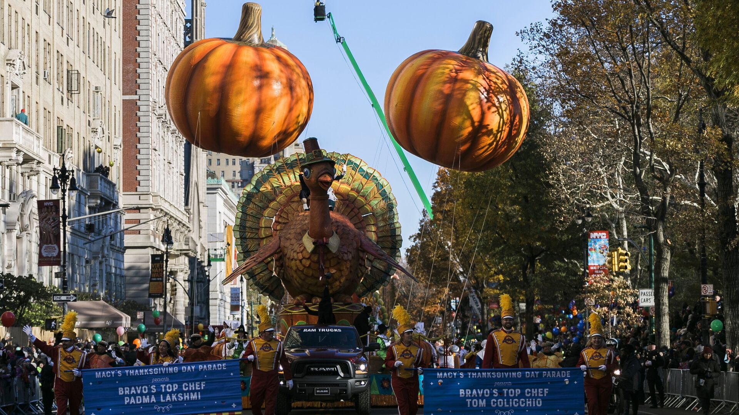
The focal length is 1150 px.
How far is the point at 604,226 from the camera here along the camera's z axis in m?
58.7

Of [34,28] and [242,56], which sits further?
[34,28]

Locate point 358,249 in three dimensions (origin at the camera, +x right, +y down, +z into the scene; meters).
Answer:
(-0.25, 0.95, 25.80)

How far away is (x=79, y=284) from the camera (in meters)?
57.5

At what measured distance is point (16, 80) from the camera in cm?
4481

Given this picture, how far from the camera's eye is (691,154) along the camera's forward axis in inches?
1091

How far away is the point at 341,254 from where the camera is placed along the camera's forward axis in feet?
82.0

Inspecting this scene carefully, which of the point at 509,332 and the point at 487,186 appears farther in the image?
the point at 487,186

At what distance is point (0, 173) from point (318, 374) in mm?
24221

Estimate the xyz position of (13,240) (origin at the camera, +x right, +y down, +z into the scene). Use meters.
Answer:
(-13.35, 1.23, 43.16)

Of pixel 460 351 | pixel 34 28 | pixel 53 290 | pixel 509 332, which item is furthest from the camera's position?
pixel 34 28

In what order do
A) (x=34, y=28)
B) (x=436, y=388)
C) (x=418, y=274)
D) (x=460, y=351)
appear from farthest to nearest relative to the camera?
(x=418, y=274) > (x=34, y=28) > (x=460, y=351) > (x=436, y=388)

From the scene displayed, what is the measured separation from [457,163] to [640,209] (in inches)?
938

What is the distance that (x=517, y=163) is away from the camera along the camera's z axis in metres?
52.3

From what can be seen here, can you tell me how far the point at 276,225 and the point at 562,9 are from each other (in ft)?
30.3

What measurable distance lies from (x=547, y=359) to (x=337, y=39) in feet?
32.1

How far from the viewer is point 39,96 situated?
49688 millimetres

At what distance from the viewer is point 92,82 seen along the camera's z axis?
63000 millimetres

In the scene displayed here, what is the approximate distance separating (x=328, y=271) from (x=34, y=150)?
23249 millimetres

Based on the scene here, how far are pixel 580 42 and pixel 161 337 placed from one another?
20.2 metres

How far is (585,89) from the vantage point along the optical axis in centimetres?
2997

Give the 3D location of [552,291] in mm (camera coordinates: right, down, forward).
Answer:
(9115, 4160, 57188)

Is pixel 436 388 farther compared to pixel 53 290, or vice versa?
pixel 53 290
